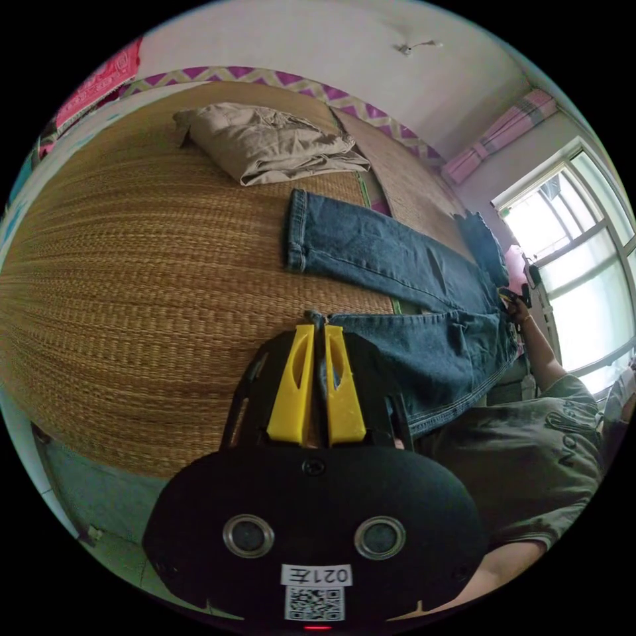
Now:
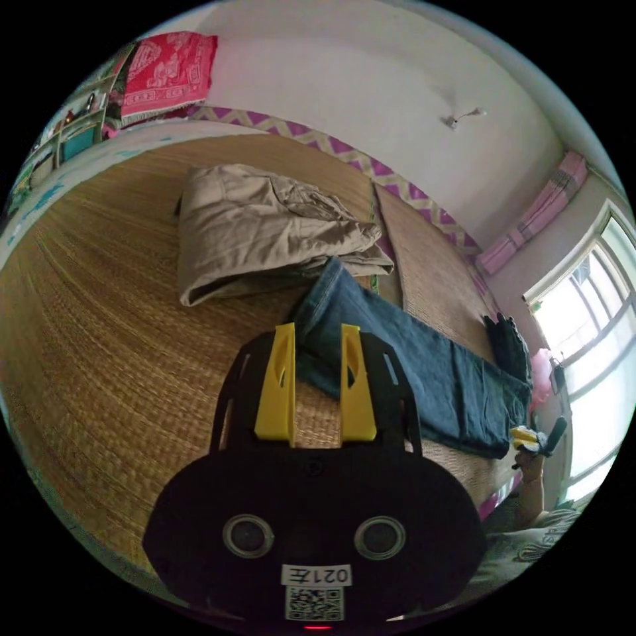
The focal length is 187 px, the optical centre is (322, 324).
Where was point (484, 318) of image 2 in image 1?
[454, 215]
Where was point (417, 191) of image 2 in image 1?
[375, 111]
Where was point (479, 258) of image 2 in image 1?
[445, 169]
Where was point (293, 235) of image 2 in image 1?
[300, 139]
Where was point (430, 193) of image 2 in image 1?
[389, 111]
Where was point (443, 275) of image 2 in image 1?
[410, 178]
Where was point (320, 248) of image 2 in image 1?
[321, 147]
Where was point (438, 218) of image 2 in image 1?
[399, 133]
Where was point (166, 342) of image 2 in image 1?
[228, 213]
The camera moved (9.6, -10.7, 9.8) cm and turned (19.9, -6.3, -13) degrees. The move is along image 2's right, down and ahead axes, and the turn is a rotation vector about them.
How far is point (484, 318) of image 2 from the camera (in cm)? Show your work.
Same point in image 1: (454, 215)
Lens distortion: too large to triangulate
Estimated depth ≈ 76.7 cm
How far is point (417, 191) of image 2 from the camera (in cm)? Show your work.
Same point in image 1: (375, 111)
Lens distortion: too large to triangulate
Estimated depth ≈ 134.5 cm
